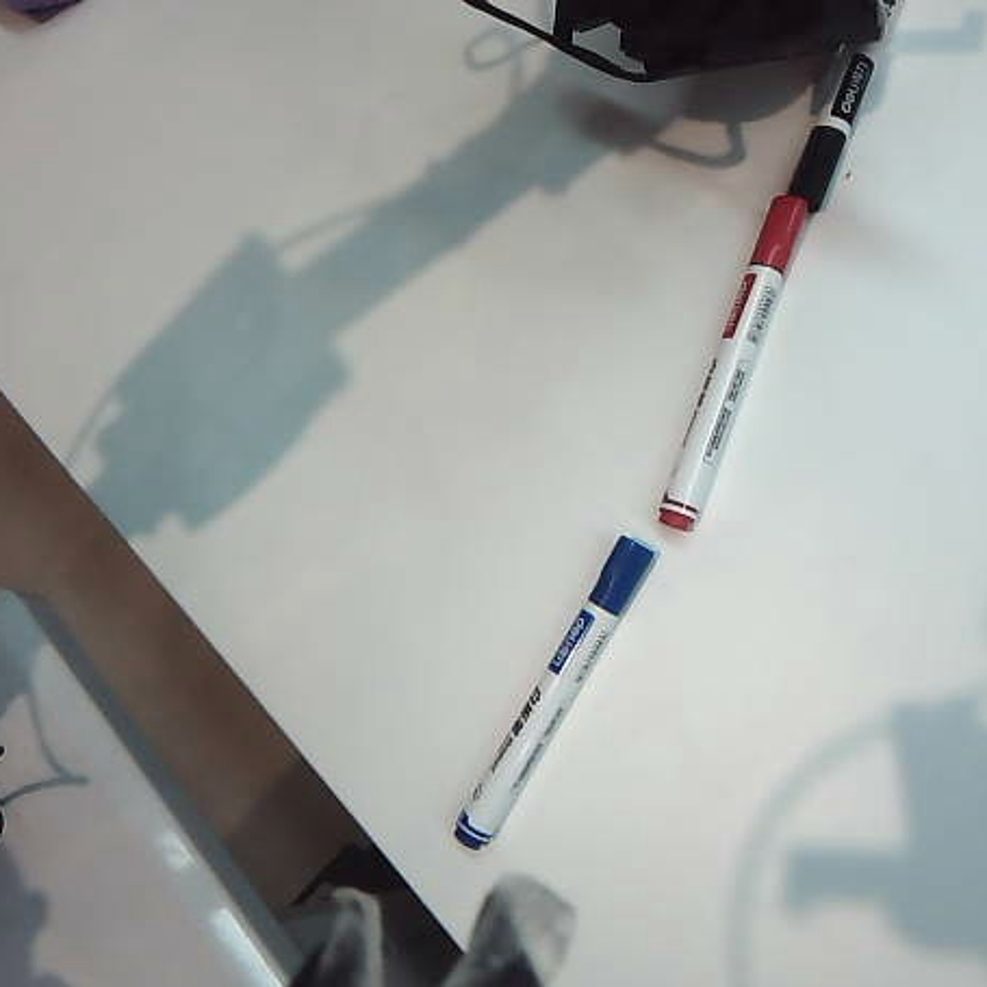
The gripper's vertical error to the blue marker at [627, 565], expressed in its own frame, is 15 centimeters down.
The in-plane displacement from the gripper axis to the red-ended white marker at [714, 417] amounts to 8 centimeters right and 9 centimeters down.
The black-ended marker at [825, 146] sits 39 centimeters from the gripper's fingertips.
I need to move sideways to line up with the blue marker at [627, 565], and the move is 5 centimeters right.
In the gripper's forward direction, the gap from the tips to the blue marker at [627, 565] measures 27 centimeters.
